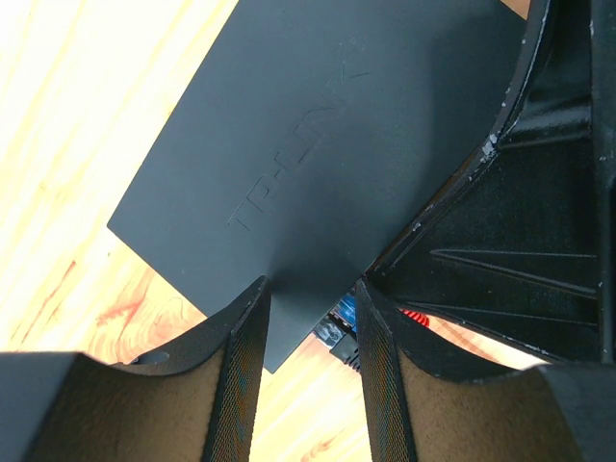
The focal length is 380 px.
Judging from the image, how far is the blue connector near (346, 308) from the spot at (478, 134) in meters?
Answer: 0.082m
Judging from the image, how far is the spot at (299, 26) from the spot at (551, 118) in meters?
Answer: 0.088m
Judging from the image, how far is the spot at (339, 208) from the spot at (141, 83) in meters?
Answer: 0.116m
Judging from the image, how far is the spot at (39, 113) from the spot at (218, 340) in meters?
Answer: 0.185m
